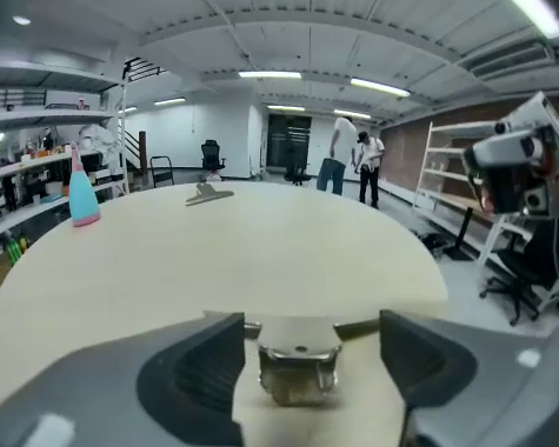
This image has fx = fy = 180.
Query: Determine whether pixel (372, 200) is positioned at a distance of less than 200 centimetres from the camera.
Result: no
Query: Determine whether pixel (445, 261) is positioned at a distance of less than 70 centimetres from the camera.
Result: no
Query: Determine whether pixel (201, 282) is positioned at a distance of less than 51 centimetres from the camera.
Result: yes
